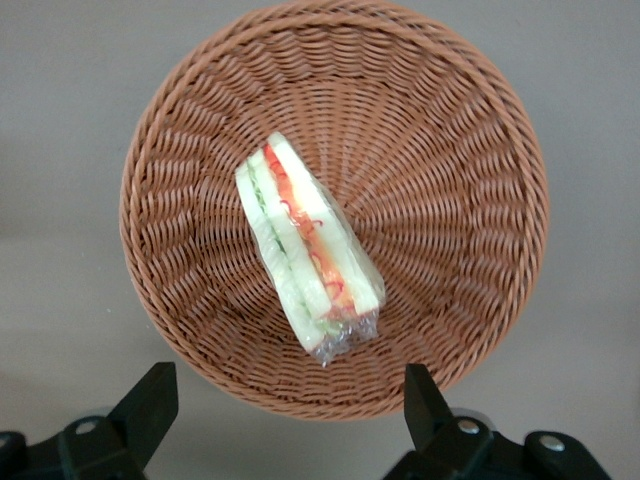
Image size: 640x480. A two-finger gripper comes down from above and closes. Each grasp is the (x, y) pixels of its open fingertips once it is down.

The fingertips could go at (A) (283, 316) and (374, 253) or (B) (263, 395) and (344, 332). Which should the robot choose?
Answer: A

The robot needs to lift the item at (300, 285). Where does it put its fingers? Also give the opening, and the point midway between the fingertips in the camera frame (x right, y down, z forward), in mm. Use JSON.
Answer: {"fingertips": [[274, 303], [357, 231]], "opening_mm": 65, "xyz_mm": [-5, 13, 225]}

